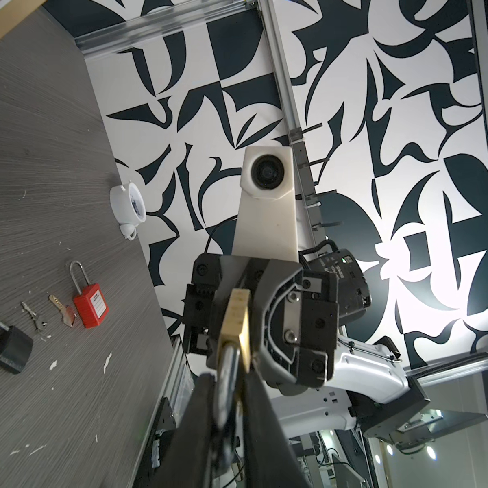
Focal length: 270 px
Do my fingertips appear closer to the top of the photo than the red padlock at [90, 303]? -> No.
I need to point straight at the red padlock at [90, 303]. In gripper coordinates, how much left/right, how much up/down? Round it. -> Go 18 centimetres to the left and 16 centimetres down.
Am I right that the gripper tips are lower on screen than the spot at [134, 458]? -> No.
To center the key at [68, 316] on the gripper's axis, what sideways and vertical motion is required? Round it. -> To line the gripper up with the key at [68, 316] in its own frame, it should move 20 centimetres to the left and 16 centimetres down.
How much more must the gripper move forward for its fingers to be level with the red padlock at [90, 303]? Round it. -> 23 centimetres or so.
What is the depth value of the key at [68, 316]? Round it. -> About 35 centimetres from the camera.
